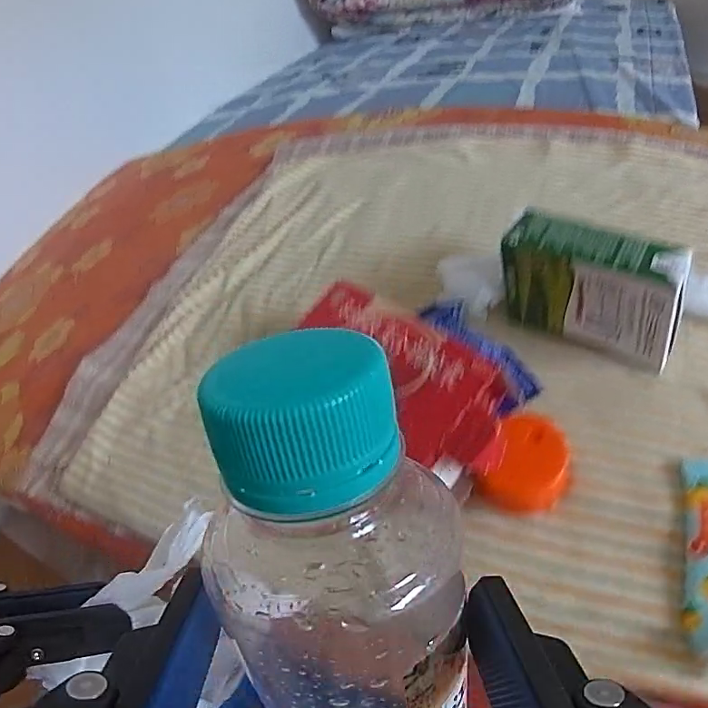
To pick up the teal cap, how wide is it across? Approximately 1.1 inches.
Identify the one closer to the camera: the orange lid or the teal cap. It's the teal cap.
